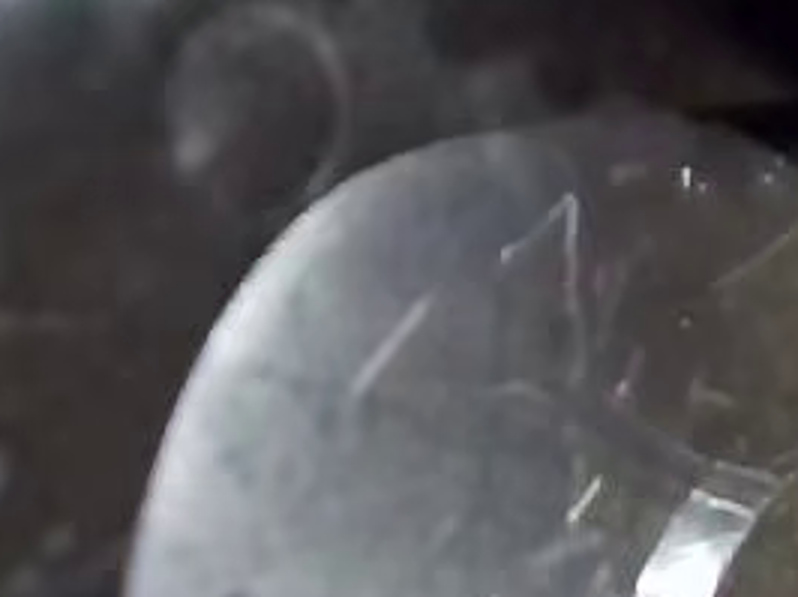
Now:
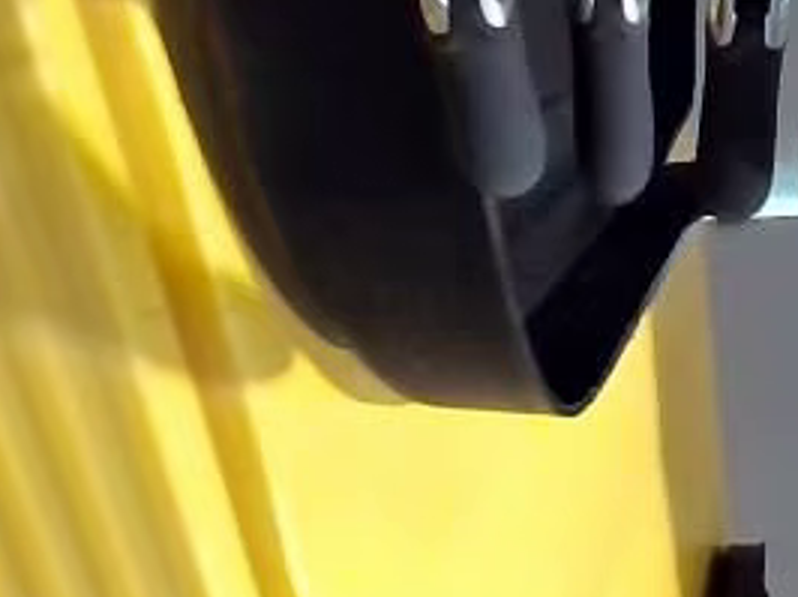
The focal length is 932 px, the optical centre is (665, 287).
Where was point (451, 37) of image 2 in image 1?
moved
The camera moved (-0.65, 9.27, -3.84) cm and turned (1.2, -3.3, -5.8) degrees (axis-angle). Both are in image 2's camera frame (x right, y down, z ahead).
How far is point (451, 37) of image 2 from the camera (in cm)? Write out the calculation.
Same point in image 1: it moved, so can't triangulate
Depth by eye ≈ 11.3 cm
